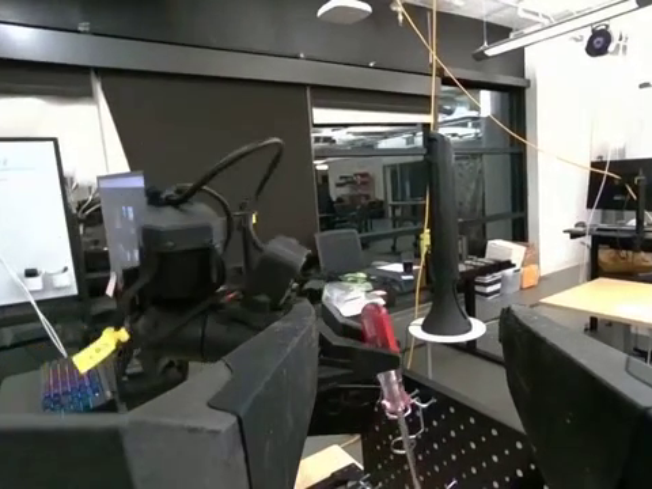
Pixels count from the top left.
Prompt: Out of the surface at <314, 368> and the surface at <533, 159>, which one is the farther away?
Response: the surface at <533, 159>

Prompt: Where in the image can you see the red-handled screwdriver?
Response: <379, 338>

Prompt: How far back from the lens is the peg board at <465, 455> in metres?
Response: ~0.40 metres

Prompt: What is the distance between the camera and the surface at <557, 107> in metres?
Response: ~5.01 metres

